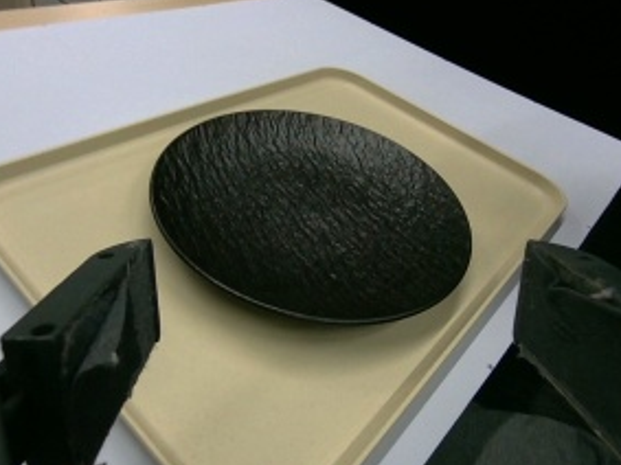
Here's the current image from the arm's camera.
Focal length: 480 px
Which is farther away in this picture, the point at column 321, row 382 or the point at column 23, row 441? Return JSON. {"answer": "point at column 321, row 382"}
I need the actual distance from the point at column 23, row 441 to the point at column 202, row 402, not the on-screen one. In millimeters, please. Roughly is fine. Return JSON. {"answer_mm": 161}
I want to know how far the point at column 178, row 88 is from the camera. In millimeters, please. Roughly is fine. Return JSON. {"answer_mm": 423}
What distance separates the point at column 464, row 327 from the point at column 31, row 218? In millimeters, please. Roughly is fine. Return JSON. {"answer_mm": 258}
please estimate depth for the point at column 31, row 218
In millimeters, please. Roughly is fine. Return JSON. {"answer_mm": 274}
